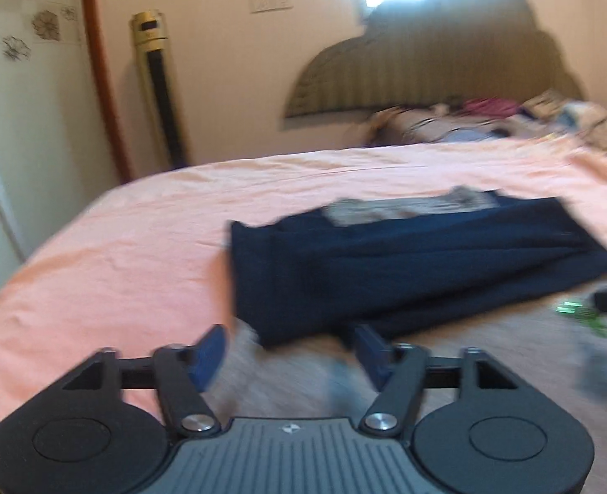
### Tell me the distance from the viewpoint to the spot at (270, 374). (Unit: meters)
Approximately 0.174 m

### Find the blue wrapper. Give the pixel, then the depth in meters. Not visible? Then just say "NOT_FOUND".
NOT_FOUND

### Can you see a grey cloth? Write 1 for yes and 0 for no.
1

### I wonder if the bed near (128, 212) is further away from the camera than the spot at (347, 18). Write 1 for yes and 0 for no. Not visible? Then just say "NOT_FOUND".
0

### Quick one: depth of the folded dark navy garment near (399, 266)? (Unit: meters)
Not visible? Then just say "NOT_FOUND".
Approximately 0.227 m

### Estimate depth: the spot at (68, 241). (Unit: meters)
Approximately 0.361 m

